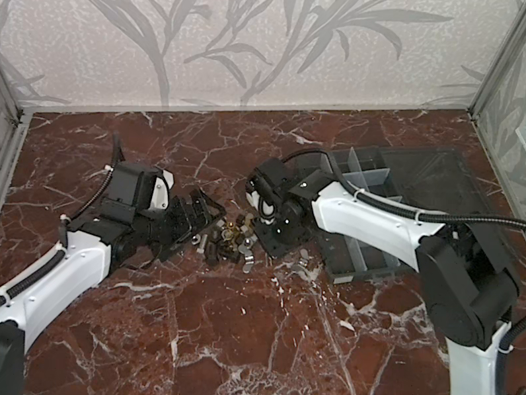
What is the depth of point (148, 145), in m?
1.176
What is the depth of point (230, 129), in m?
1.203
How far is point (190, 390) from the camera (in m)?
0.821
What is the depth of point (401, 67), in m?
1.202
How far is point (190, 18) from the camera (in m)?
1.085
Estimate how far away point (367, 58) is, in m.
1.177
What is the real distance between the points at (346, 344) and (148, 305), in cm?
36.9
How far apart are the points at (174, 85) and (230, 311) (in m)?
0.584
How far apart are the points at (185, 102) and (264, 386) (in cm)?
71.4
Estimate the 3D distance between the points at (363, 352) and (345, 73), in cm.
65.4
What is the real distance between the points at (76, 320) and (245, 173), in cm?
46.9
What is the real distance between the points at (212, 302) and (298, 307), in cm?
16.2
